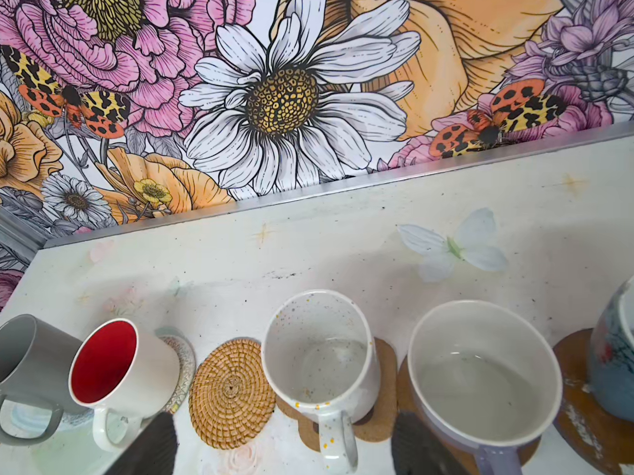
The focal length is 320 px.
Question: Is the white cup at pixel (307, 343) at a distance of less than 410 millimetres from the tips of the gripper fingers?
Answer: Yes

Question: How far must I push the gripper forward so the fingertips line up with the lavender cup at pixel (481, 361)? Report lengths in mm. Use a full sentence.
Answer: The lavender cup at pixel (481, 361) lies ahead of the gripper tips, along the gripper axis, by 146 millimetres.

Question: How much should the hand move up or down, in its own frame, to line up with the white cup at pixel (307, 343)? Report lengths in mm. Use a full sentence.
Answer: For the arm to point straight at the white cup at pixel (307, 343), its up/down shift in the end effector's frame is 147 millimetres down.

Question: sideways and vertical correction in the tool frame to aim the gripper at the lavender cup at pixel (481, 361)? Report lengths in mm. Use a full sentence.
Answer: Aligning the claw with the lavender cup at pixel (481, 361) in the gripper's frame takes 178 millimetres to the right and 124 millimetres down.

